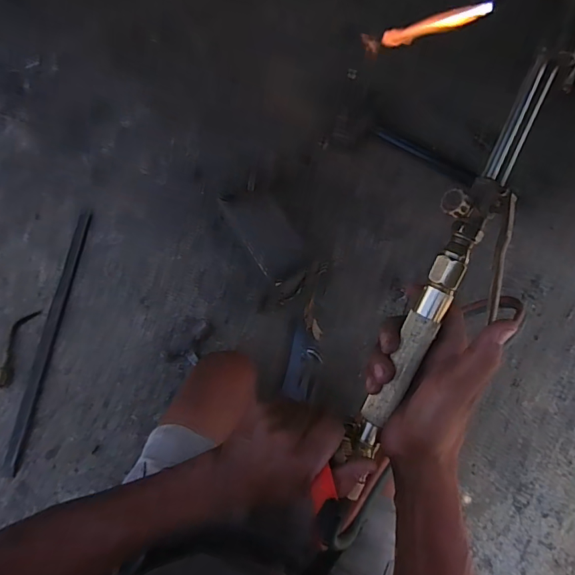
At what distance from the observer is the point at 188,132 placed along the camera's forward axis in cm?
106.3

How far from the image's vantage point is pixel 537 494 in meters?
0.800

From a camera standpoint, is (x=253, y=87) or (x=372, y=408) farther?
(x=253, y=87)

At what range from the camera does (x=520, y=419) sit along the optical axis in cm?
83.8

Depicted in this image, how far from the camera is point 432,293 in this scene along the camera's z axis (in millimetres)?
371

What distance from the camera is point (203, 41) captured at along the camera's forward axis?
1.136 meters

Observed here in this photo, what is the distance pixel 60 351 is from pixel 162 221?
1.062ft

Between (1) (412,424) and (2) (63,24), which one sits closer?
(1) (412,424)

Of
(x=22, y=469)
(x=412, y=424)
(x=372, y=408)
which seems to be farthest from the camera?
(x=22, y=469)

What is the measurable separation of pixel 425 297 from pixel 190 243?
2.241 feet

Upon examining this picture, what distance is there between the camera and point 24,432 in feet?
2.792

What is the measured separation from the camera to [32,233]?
989mm

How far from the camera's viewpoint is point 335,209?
98.9cm

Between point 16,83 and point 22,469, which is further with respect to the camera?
point 16,83

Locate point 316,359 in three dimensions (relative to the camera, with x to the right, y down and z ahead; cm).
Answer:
(5.8, 14.0, 88.1)

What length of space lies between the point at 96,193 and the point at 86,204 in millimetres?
31

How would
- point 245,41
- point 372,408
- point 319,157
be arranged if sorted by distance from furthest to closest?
point 245,41 > point 319,157 > point 372,408

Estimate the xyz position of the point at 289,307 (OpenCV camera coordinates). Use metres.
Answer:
(0.005, 0.040, 0.907)

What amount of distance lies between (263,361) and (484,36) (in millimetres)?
841

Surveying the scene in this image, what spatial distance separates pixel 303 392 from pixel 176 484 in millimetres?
469

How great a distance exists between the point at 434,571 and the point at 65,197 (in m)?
0.967

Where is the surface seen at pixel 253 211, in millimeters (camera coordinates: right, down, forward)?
(-64, -150, 887)

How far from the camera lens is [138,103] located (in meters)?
1.101
